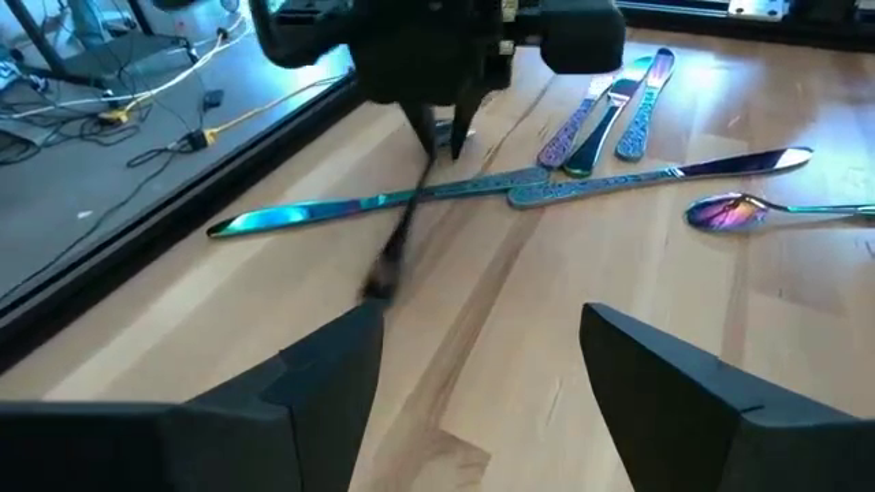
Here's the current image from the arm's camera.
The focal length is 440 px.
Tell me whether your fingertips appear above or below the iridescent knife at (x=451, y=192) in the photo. Below.
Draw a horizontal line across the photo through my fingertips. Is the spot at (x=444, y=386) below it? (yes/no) Yes.
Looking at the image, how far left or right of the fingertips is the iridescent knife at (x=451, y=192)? 0.4 centimeters left.
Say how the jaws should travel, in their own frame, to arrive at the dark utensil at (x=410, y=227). 3.1 centimeters left / 2.9 centimeters down / 17.7 centimeters forward.
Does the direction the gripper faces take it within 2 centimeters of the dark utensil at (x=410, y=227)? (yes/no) No
